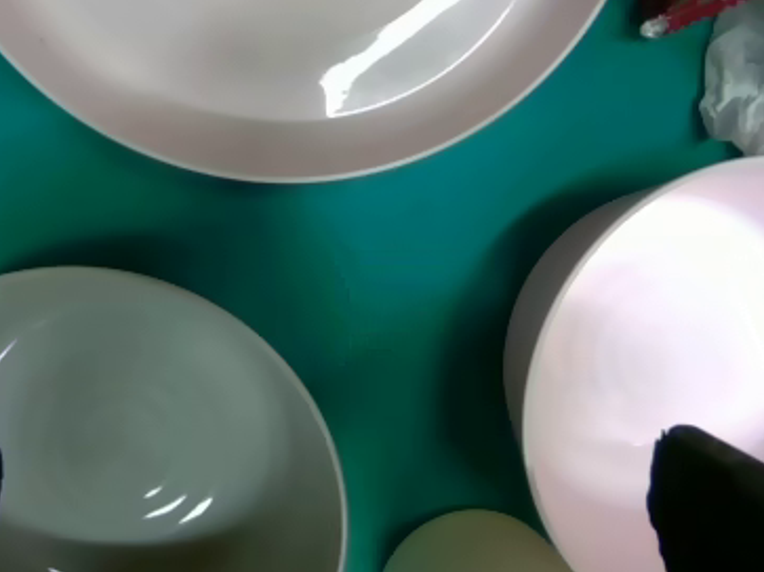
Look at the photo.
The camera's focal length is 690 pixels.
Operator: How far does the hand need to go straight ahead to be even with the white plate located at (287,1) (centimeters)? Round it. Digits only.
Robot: 12
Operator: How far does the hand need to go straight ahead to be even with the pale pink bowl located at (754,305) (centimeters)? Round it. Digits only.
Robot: 10
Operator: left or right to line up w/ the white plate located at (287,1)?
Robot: left
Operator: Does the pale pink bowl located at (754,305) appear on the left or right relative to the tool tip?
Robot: right
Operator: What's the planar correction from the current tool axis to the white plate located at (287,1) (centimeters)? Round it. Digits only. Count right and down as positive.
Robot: [-1, -4]
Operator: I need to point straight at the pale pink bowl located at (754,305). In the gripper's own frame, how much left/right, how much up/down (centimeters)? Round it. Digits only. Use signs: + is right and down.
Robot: [13, 4]
